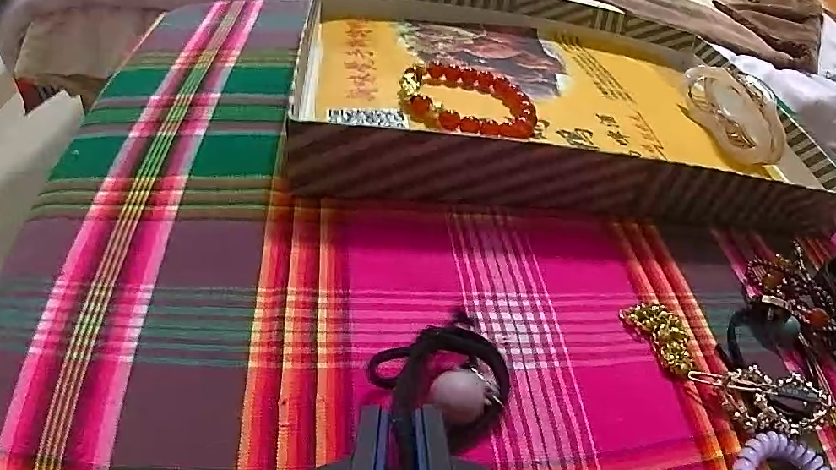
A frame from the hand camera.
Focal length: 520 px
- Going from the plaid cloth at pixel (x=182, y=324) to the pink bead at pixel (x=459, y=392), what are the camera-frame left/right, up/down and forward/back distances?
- 3.4 inches right, 0.7 inches down, 0.6 inches back
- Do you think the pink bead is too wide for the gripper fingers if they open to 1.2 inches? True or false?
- False
